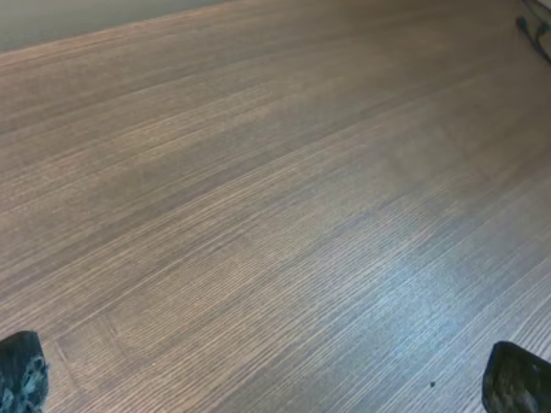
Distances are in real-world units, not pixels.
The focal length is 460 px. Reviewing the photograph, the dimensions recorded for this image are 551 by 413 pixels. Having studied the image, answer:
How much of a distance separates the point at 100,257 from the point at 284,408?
0.18 metres

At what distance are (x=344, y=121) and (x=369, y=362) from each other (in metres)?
0.27

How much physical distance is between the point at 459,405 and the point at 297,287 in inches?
6.56

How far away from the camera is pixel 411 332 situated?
16.19 inches

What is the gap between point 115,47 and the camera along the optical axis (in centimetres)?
48.7

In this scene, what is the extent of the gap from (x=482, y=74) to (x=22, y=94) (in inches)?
23.56

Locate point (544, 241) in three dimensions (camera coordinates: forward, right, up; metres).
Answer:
(0.522, 0.304, -0.040)

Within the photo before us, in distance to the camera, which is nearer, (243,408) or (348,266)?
(243,408)

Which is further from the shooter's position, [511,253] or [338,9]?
[338,9]

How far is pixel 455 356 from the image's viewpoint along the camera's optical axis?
412 mm

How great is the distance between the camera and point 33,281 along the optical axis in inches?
13.43

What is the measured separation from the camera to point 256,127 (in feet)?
1.59

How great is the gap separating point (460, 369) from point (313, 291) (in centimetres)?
14.7

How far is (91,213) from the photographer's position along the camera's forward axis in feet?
1.25

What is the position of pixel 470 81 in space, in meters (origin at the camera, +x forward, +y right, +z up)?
(0.649, 0.276, 0.177)

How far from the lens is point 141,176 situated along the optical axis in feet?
1.36

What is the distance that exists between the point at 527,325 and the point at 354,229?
195mm

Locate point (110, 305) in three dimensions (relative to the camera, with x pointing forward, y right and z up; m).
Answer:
(0.348, -0.126, -0.075)

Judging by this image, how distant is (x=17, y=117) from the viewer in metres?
0.41

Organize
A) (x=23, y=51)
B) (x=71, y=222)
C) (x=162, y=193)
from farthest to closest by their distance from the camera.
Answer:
(x=23, y=51)
(x=162, y=193)
(x=71, y=222)

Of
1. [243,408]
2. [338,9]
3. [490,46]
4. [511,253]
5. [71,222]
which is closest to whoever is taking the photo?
[243,408]

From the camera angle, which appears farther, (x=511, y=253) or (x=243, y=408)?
(x=511, y=253)

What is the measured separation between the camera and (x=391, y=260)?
44.6 cm
